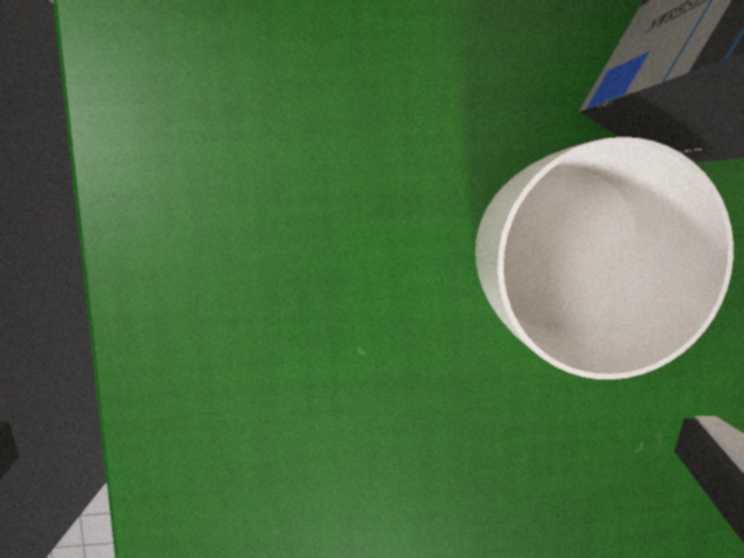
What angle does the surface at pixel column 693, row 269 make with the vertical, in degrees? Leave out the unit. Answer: 3
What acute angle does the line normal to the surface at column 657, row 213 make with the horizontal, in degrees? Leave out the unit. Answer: 9
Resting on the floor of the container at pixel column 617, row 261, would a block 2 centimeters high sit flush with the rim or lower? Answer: yes
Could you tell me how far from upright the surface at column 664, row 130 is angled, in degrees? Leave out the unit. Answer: 0
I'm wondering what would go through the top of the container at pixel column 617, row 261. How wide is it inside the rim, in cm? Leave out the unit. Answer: 6
